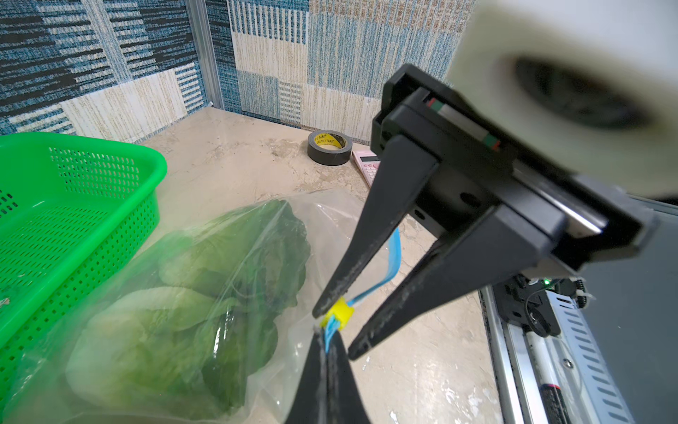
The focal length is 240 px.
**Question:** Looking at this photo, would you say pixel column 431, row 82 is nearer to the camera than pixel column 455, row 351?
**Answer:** Yes.

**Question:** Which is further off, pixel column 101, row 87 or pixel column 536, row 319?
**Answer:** pixel column 101, row 87

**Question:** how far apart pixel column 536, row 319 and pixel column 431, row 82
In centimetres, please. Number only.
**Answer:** 35.0

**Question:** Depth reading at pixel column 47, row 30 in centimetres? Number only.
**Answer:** 37.6

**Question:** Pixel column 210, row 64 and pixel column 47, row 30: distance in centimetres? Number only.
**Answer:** 32.5

